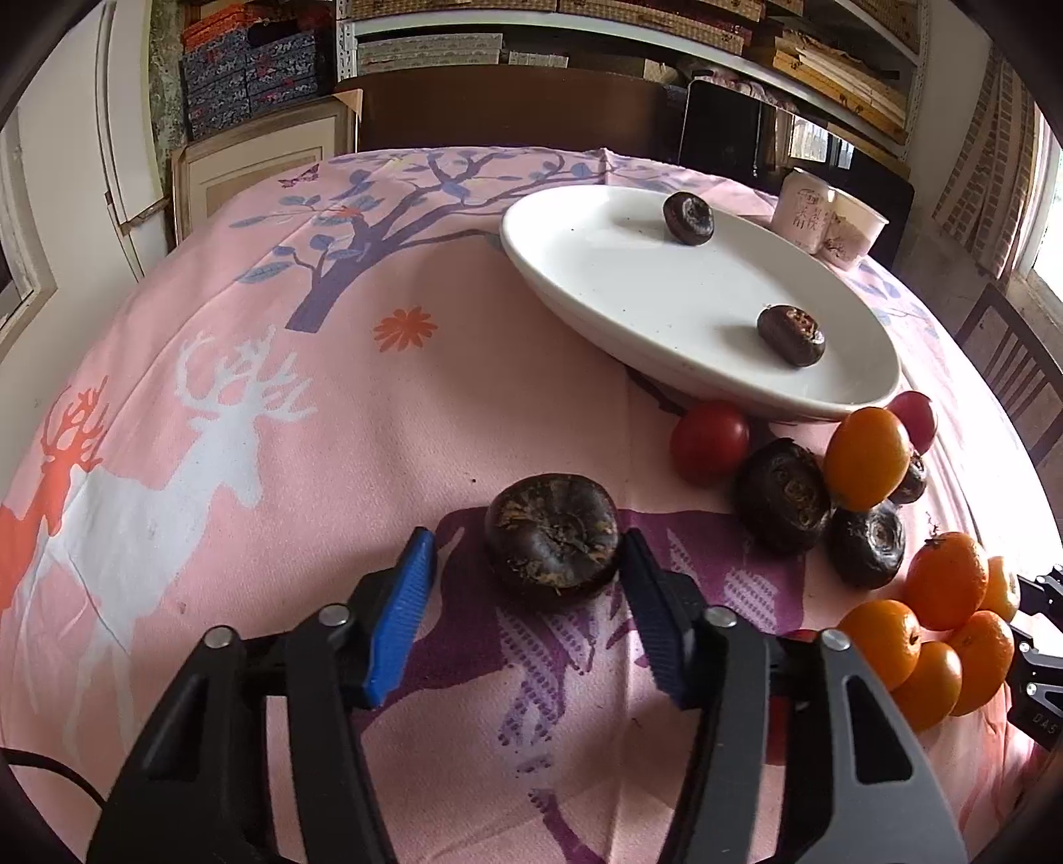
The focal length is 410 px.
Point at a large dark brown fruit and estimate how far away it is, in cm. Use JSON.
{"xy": [551, 532], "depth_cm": 10.7}
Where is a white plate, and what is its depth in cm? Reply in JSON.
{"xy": [673, 310], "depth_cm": 20.7}
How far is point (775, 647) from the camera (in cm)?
6.8
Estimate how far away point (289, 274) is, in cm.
22.6
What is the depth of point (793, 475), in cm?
12.8
